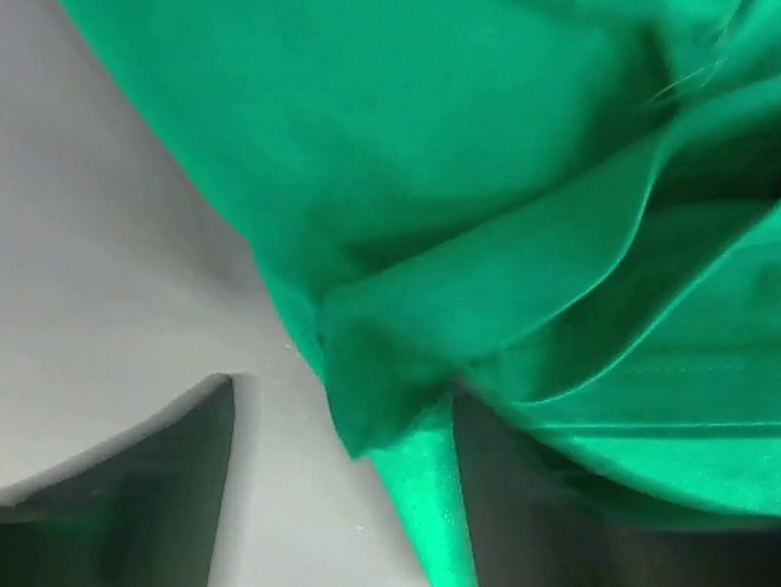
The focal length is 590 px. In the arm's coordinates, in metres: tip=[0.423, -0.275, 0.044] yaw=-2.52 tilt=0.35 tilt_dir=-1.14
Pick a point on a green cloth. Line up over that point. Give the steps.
Green cloth: at (505, 171)
Spot straight below the gripper: (341, 387)
Gap right in the picture ≈ 0.037 m
Gap up in the picture ≈ 0.052 m
Picture right, in the arm's axes = (cos(yaw), sin(yaw)) = (cos(-2.52), sin(-2.52)) = (-0.813, -0.582)
Picture up, in the arm's axes = (-sin(yaw), cos(yaw)) = (0.582, -0.813)
Move = gap right × picture right + gap up × picture up = 0.037 × (-0.813, -0.582) + 0.052 × (0.582, -0.813) = (0.000, -0.064) m
Target = tip + move = (0.423, -0.275) + (0.000, -0.064) = (0.423, -0.339) m
Distance to move = √(0.000² + (-0.064)²) = 0.064 m
Lined up already (within 0.02 m)? 0.064 ≥ 0.02, so no
